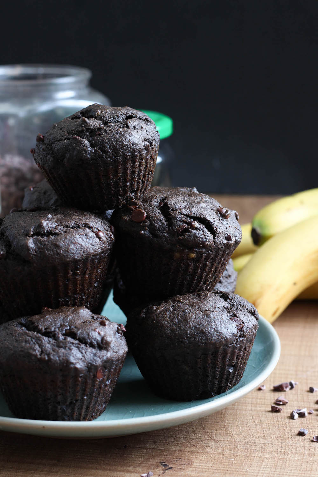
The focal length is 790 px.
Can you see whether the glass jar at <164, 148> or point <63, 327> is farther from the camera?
glass jar at <164, 148>

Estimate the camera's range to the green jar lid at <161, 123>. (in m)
0.569

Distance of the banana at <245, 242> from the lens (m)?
0.612

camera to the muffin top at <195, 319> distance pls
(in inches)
16.0

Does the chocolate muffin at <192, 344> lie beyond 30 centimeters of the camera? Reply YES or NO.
YES.

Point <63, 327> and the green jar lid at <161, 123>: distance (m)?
0.226

